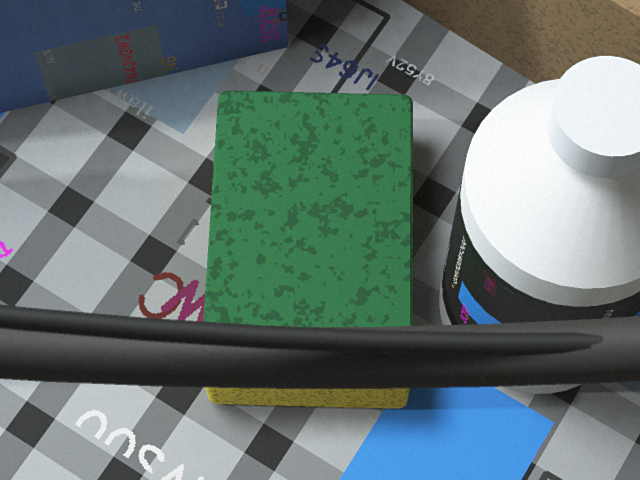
- So how far away from us is the spot at (x=268, y=225) in this picture?
A) 0.473 m
B) 2.099 m
C) 0.225 m
D) 0.997 m
- A)
- Tell me the distance between the camera and the spot at (x=304, y=393).
A) 1.523 m
B) 0.843 m
C) 0.466 m
- C)
- Camera distance of the spot at (x=633, y=115)?
A) 0.218 m
B) 0.360 m
- B)
- Depth reading at the bottle at (x=551, y=206)?
A) 0.379 m
B) 0.547 m
- A)
- Camera distance of the sponge at (x=311, y=223)?
A) 0.473 m
B) 0.839 m
- A)
- Estimate how far from the lens the spot at (x=617, y=299) is.
A) 0.213 m
B) 0.402 m
C) 0.113 m
- B)
- Range to the spot at (x=322, y=167)?
A) 0.482 m
B) 0.977 m
C) 1.983 m
D) 0.238 m
- A)
- How far into the scene is the spot at (x=98, y=348), counting from the camera?
A) 0.114 m
B) 0.207 m
- B)
